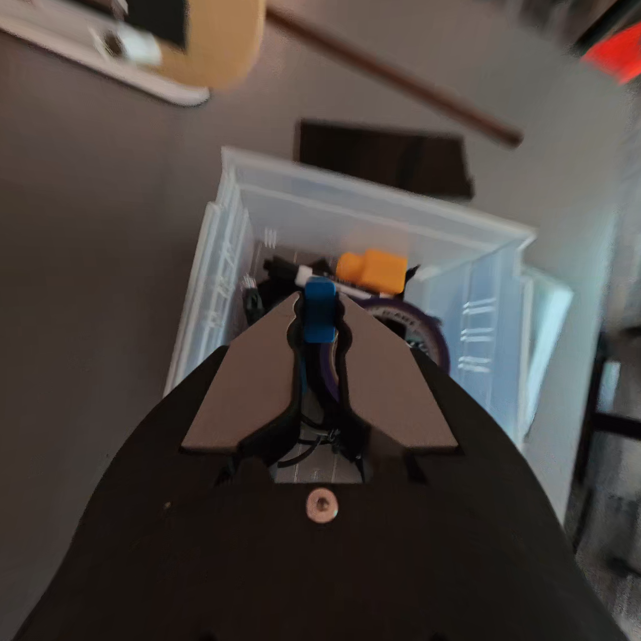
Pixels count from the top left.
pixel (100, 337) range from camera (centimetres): 22.5
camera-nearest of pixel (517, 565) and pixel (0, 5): pixel (517, 565)
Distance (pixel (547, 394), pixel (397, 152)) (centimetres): 30.9
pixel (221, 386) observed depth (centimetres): 7.9
